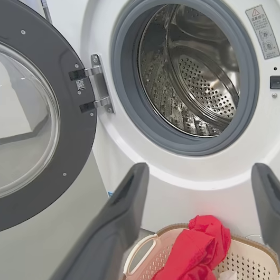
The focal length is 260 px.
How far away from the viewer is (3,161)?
0.50 meters

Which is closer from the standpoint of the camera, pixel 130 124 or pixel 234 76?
pixel 130 124

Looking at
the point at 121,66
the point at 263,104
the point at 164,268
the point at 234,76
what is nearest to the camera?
the point at 263,104

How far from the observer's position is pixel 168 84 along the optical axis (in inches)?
31.59

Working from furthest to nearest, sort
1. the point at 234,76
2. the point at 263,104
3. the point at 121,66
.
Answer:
1. the point at 234,76
2. the point at 121,66
3. the point at 263,104

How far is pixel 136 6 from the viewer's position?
0.45 metres

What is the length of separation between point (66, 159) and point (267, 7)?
0.47 meters

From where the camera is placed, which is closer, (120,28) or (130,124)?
(120,28)

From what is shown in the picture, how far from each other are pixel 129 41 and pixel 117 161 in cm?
28.9

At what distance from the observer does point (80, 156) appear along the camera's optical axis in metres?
0.59

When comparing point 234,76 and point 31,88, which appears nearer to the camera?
point 31,88

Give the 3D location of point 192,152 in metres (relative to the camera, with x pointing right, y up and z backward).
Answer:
(0.109, -0.027, -0.527)

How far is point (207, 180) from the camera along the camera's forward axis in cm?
53.0

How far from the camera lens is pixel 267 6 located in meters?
0.32

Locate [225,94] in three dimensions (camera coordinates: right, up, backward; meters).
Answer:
(0.255, 0.136, -0.746)

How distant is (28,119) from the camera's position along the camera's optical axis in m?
0.51

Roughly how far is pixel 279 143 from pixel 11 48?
476 mm

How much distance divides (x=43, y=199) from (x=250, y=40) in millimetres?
490

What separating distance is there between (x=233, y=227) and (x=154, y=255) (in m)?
0.17

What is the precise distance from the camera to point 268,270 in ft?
1.47

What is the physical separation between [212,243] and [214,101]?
45.4cm

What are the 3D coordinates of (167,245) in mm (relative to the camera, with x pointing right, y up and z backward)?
(60, -226, -561)

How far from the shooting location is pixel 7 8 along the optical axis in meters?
0.46
